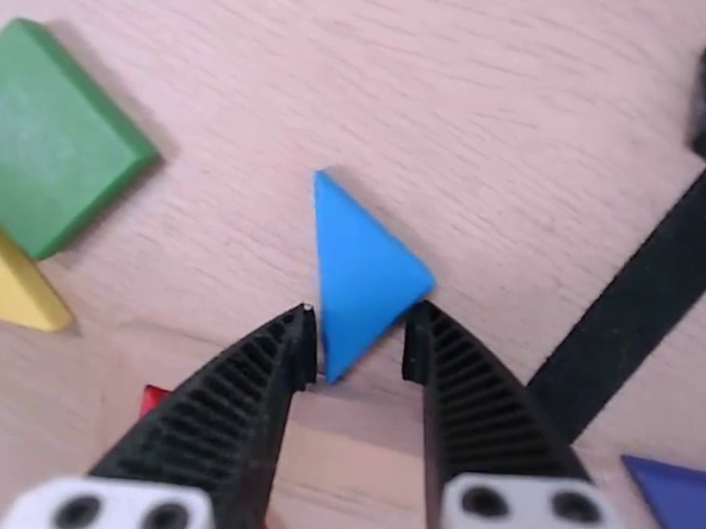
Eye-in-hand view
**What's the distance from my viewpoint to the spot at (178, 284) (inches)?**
5.0

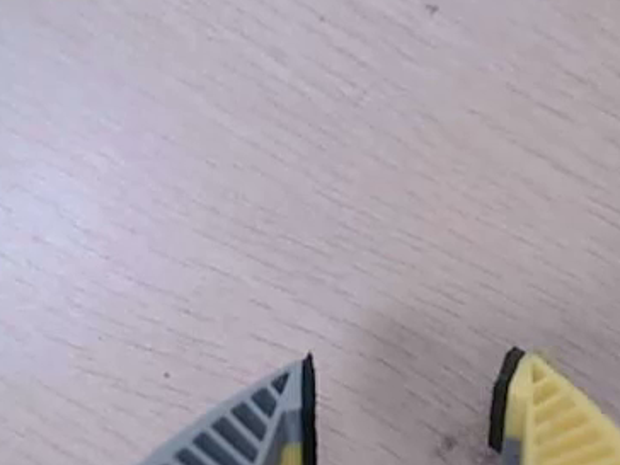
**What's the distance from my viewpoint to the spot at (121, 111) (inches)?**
5.4

